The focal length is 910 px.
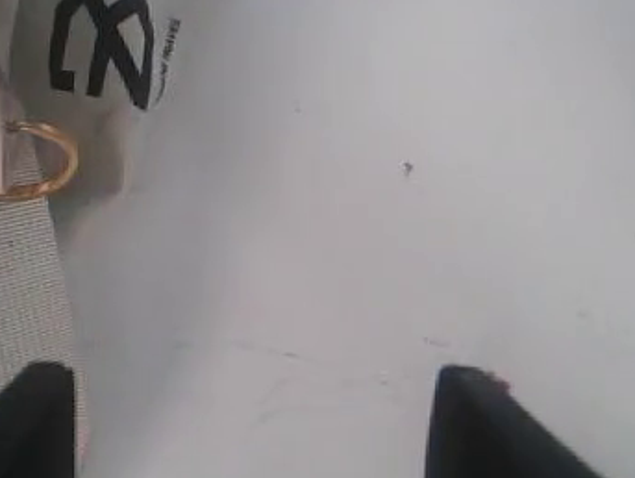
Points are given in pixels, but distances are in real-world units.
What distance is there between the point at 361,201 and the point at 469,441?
23.4 cm

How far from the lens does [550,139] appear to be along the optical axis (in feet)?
1.251

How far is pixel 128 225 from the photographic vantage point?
289 millimetres

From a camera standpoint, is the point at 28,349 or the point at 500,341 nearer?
the point at 28,349

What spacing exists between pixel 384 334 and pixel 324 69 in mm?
100

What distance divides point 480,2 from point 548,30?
3.4 centimetres

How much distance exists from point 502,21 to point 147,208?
18.1 cm

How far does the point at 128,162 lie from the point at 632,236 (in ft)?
0.709

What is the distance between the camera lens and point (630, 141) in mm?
399

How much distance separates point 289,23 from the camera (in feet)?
1.102

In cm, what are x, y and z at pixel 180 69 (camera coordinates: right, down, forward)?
(-4.7, -5.8, 30.7)

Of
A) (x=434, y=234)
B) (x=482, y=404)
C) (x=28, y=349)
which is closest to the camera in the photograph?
(x=482, y=404)

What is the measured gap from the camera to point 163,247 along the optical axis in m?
0.295

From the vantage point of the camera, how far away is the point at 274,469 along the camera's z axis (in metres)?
0.304

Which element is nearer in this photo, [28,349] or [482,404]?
[482,404]

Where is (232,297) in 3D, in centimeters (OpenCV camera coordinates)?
(-2.8, 1.9, 30.5)

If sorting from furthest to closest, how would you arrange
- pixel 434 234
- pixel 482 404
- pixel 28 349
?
1. pixel 434 234
2. pixel 28 349
3. pixel 482 404

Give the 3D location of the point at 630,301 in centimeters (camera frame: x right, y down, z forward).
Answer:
(12.4, 2.4, 38.0)

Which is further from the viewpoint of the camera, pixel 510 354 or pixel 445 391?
pixel 510 354

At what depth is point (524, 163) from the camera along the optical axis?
1.223ft

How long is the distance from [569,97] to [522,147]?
36 millimetres

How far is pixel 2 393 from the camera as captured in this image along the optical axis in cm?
10.2

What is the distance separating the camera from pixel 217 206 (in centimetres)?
30.7
